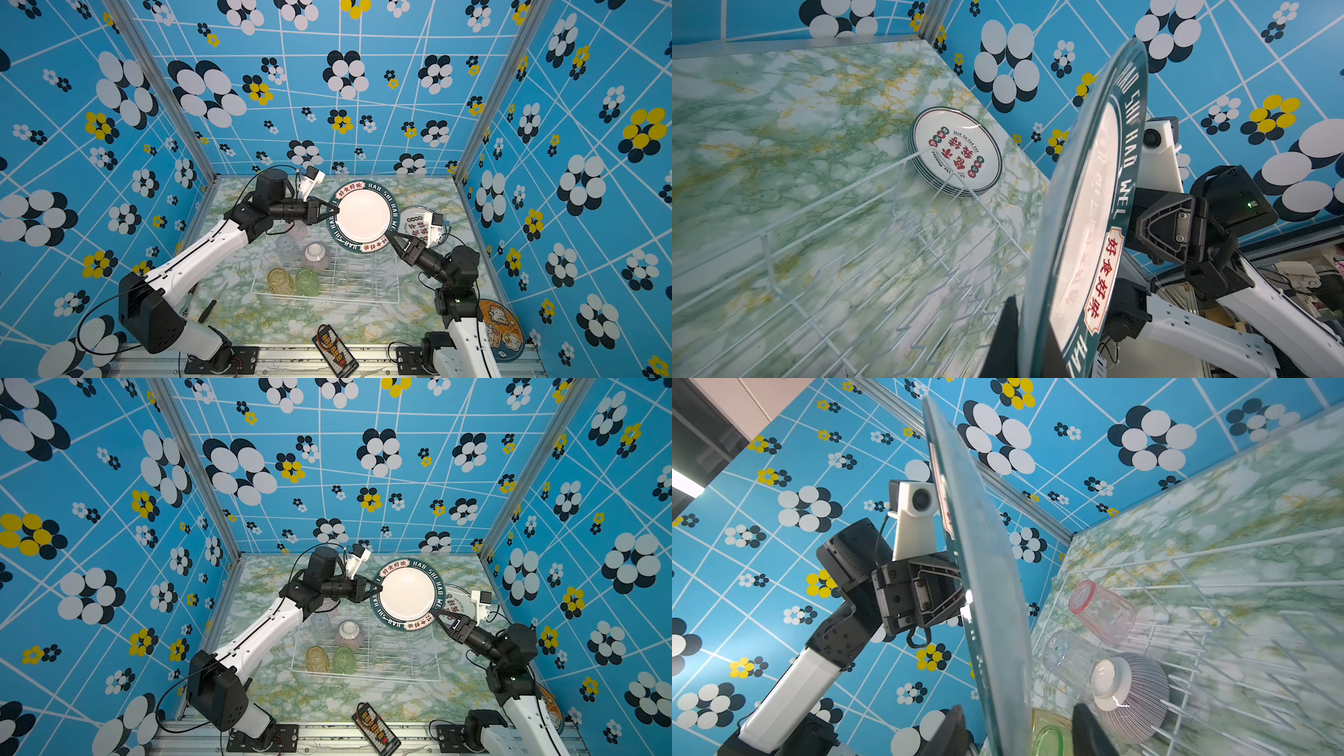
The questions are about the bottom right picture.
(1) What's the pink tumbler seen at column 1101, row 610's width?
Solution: Roughly 2.9 in.
